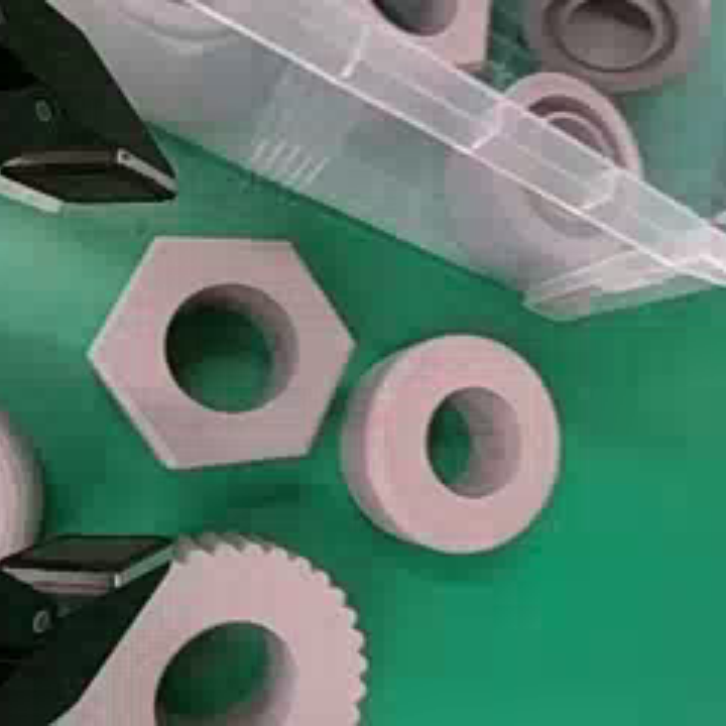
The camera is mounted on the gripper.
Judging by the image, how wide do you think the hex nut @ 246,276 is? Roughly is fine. 9 centimetres
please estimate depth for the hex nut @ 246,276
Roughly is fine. 25 centimetres
